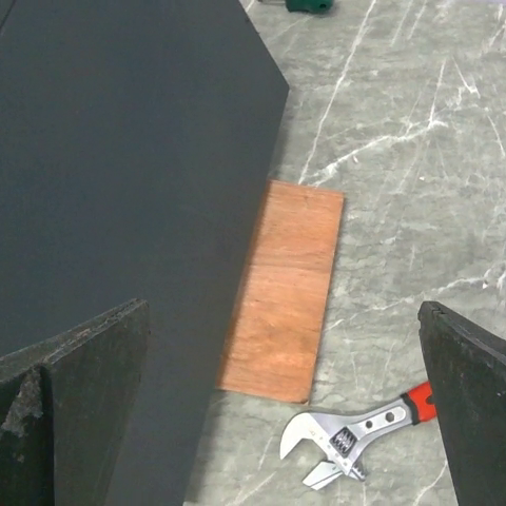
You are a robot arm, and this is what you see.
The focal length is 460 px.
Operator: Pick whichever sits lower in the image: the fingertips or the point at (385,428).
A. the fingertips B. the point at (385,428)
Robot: B
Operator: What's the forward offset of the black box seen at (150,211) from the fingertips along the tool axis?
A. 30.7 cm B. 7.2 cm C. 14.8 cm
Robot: C
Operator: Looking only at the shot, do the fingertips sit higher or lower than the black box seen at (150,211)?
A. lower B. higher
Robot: A
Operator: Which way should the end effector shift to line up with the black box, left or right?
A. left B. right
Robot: A
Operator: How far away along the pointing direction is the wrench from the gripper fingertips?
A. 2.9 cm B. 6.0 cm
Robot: B
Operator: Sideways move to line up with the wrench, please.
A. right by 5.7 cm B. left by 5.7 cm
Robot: A
